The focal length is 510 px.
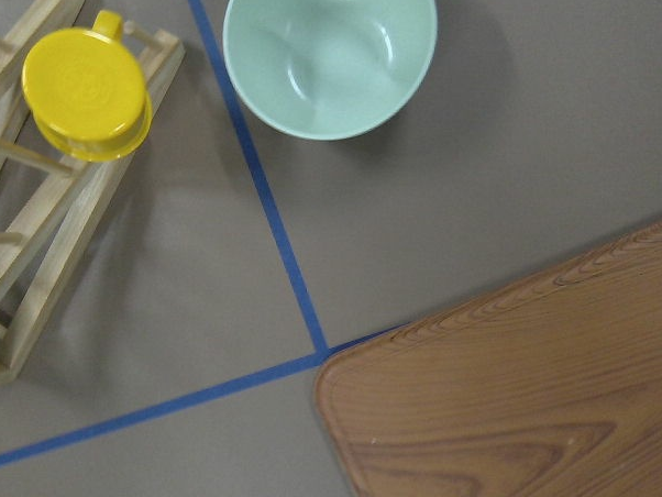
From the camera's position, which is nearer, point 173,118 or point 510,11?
point 510,11

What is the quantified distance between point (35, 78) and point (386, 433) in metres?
0.31

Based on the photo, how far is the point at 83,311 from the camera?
415 millimetres

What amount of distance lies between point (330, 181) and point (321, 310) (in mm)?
95

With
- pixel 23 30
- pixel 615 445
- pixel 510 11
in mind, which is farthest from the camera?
pixel 23 30

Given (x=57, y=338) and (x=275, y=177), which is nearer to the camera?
(x=275, y=177)

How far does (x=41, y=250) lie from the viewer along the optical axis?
0.42 meters

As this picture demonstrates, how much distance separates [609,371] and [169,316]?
1.038 ft

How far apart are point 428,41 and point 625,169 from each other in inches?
6.15

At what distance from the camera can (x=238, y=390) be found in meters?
0.39

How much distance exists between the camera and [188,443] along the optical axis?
39.7cm

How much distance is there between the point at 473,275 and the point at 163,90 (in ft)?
0.89

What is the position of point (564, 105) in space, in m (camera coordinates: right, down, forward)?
(0.157, -0.097, 0.345)

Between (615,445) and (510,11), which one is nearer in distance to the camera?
(615,445)

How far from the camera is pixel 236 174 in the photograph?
39.2 cm

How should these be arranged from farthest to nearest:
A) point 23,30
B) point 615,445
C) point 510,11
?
point 23,30 → point 510,11 → point 615,445

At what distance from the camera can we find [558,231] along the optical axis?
34.6 cm

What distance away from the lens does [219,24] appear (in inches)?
15.55

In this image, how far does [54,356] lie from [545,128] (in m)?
0.42

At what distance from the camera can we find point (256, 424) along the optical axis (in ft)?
1.27

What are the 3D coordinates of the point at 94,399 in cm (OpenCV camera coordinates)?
(-19.2, 12.3, 41.3)

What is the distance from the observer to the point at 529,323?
340mm

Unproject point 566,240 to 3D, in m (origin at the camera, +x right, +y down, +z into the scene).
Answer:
(0.159, -0.006, 0.345)
